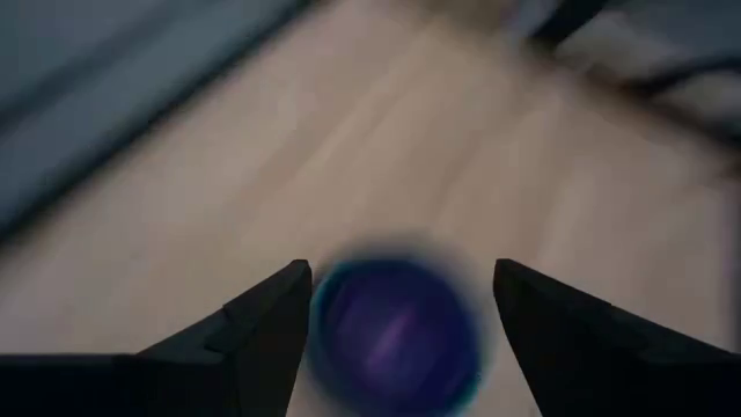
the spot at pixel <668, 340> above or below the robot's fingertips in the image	below
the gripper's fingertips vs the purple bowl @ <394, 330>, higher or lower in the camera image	higher
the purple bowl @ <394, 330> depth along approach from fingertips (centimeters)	17
